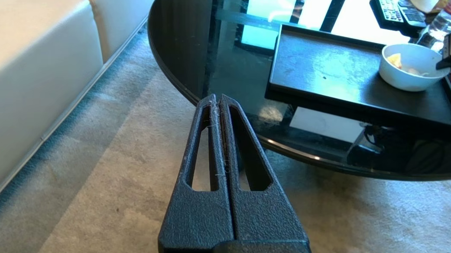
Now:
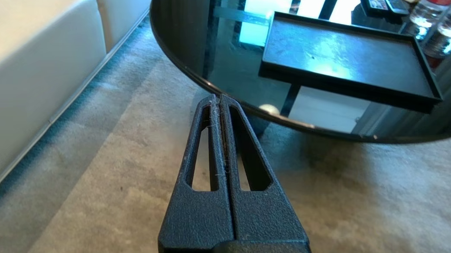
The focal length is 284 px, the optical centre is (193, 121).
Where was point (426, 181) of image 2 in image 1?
[442, 202]
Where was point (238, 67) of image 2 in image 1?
[242, 89]
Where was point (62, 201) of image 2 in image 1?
[55, 224]
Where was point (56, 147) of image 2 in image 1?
[49, 164]
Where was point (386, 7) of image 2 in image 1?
[402, 19]
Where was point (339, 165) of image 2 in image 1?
[347, 184]
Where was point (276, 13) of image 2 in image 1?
[283, 26]
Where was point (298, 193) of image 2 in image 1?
[305, 216]
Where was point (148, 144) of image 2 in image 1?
[147, 161]
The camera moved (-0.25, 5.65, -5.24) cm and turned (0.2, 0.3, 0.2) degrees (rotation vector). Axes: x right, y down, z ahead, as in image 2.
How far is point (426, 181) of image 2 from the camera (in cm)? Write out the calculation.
Same point in image 1: (442, 202)
Lens distortion: small
With the camera's turn undone = (442, 202) rotated by (-0.2, -0.3, -0.2) degrees = (440, 202)
Shift in y = 202 - 181 = 21 px
Pixels from centre = 202 - 121 = 81 px
Depth = (focal length * move down - pixels from centre * move ahead) / shift = (284 * 5.65 - 81 * (-5.24)) / 21 = (1604.6 - (-424.44)) / 21 = 2029.04 / 21 = 96.6 cm
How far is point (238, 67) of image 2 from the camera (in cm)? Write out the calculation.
Same point in image 1: (242, 89)
Lens distortion: small
With the camera's turn undone = (242, 89) rotated by (-0.2, -0.3, -0.2) degrees = (240, 90)
Shift in y = 90 - 67 = 23 px
Pixels from centre = 90 - 121 = -31 px
Depth = (focal length * move down - pixels from centre * move ahead) / shift = (284 * 5.65 - (-31) * (-5.24)) / 23 = (1604.6 - 162.44) / 23 = 1442.16 / 23 = 62.7 cm
